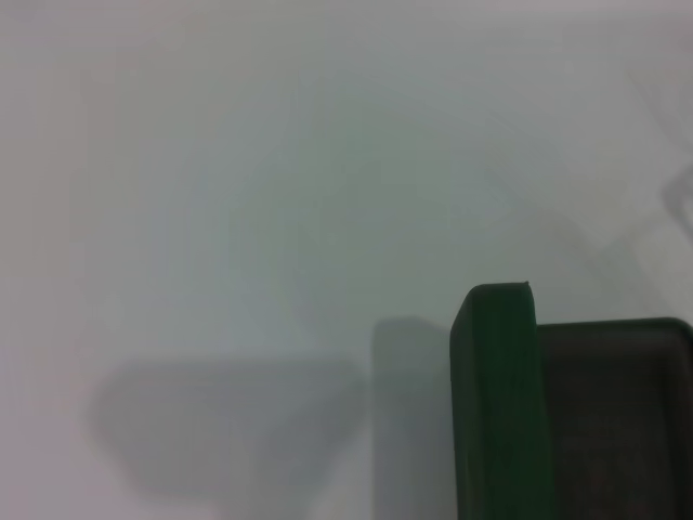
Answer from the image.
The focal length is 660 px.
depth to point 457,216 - 26.1 centimeters
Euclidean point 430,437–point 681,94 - 16.8 centimeters
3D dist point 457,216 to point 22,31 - 22.3 centimeters
